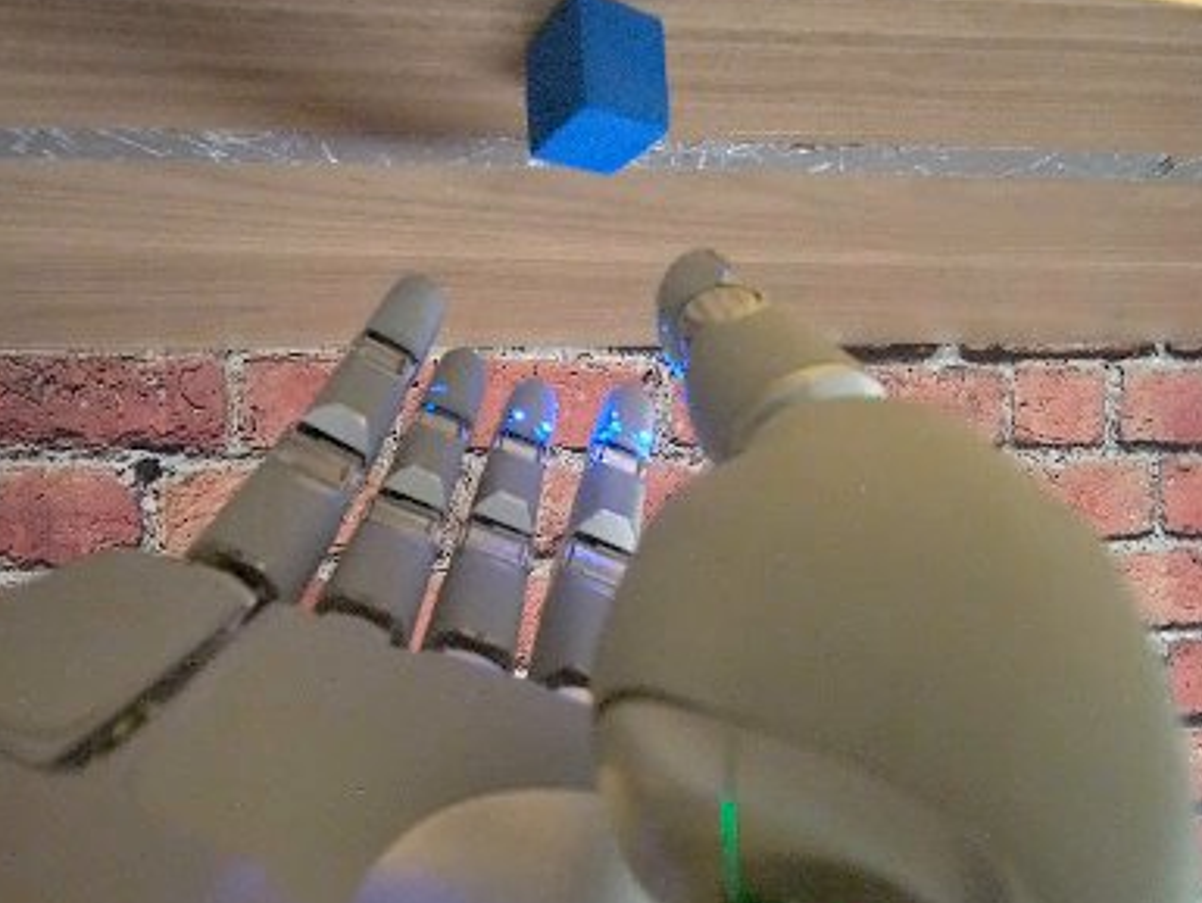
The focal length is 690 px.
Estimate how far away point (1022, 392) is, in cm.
55.8
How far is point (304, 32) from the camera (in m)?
0.168
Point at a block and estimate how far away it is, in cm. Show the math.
Position in the image: (597, 76)
Endpoints: (526, 81), (666, 81)
Apparent size = 666 - 526 = 140 px
Actual size ≈ 3.5 cm
Depth = focal length · actual size / apparent size = 690 · 3.5 / 140 = 17.2 cm
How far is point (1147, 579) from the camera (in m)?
0.572
